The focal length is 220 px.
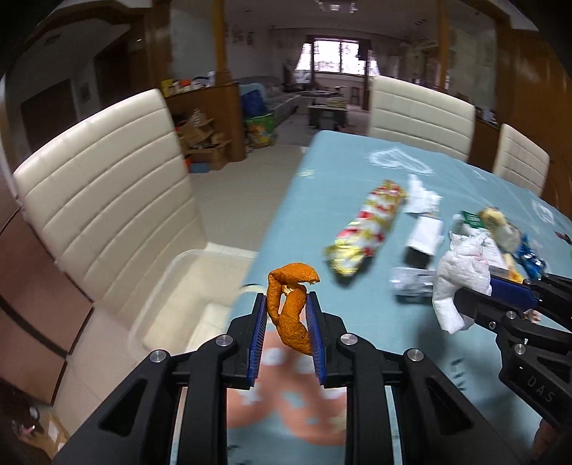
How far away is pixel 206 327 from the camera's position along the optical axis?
1.594ft

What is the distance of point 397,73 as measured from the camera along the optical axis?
136.69 inches

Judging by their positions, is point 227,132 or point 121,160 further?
point 227,132

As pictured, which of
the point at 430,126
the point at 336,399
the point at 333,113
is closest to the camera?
the point at 336,399

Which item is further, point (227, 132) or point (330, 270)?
point (227, 132)

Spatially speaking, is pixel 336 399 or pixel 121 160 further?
pixel 121 160

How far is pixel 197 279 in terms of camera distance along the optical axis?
50.9cm

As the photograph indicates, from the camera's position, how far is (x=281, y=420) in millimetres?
121

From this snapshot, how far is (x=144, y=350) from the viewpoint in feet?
1.034

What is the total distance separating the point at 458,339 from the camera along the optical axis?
0.150 metres

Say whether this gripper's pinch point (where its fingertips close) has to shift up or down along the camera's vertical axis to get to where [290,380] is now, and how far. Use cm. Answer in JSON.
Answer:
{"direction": "down", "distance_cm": 7.0}

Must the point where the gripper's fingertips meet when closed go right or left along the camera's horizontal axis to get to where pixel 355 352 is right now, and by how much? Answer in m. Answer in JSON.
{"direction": "right", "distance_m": 0.025}

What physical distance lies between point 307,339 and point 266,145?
2671 mm

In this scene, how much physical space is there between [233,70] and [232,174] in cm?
258.0

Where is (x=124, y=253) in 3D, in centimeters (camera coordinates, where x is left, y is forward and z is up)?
(34.6, 37.9, -2.1)

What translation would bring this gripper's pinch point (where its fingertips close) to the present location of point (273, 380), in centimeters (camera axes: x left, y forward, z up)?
(0.9, 1.4, -7.0)

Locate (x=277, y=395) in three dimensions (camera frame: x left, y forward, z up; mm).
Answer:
(7, 135, -114)

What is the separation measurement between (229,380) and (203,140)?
2.283 m

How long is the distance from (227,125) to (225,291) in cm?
196.7

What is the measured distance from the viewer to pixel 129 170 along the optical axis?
353 millimetres

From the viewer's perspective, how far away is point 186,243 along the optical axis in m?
0.583

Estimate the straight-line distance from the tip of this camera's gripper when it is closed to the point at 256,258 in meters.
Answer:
0.121

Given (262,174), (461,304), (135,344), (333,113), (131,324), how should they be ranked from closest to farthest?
(461,304) → (135,344) → (131,324) → (262,174) → (333,113)

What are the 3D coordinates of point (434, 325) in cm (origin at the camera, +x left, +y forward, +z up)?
(-14.3, 16.6, -7.9)

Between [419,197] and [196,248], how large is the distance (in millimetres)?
597

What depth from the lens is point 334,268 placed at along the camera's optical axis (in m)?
0.223

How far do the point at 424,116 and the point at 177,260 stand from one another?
0.833 meters
